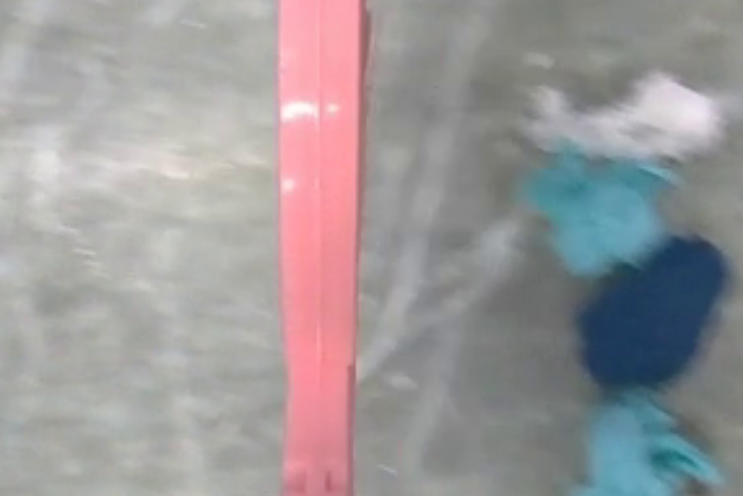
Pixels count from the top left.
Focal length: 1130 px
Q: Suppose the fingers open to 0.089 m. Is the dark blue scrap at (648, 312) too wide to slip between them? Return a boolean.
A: false
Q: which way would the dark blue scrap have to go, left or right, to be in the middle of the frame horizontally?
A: left
